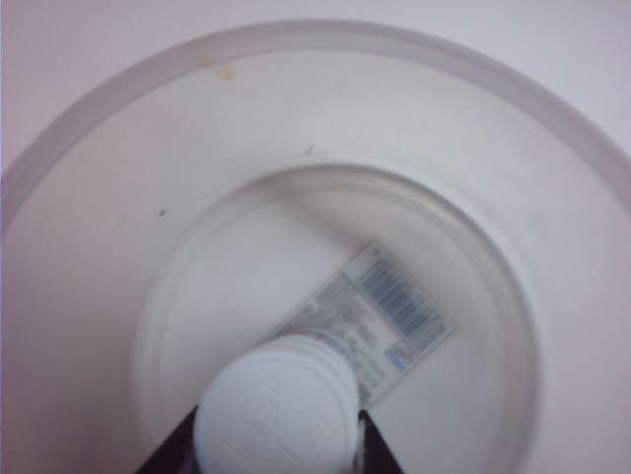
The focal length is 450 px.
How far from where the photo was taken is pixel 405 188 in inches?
6.15

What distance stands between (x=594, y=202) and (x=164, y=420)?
162mm

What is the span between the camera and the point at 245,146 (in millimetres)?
167

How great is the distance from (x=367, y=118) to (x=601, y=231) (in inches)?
3.40

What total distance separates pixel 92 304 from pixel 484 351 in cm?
14.0

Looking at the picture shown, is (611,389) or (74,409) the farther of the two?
(74,409)

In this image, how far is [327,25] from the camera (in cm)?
16.8

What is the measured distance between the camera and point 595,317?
14.3 centimetres

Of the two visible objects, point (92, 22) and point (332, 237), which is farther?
point (92, 22)

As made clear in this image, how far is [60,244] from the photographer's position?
0.172 meters

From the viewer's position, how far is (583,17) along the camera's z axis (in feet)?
0.511

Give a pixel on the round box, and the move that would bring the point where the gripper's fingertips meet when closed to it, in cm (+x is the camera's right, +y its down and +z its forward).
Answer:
(89, 149), offset (-8.1, -7.1, 8.0)

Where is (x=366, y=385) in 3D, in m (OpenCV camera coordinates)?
(0.015, 0.050, 0.149)

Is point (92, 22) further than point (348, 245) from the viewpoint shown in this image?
Yes

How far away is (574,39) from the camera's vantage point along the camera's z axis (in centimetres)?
15.5

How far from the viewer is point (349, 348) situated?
151 mm

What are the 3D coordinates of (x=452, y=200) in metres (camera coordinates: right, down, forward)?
(0.045, -0.012, 0.154)

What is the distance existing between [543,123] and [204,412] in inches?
5.44
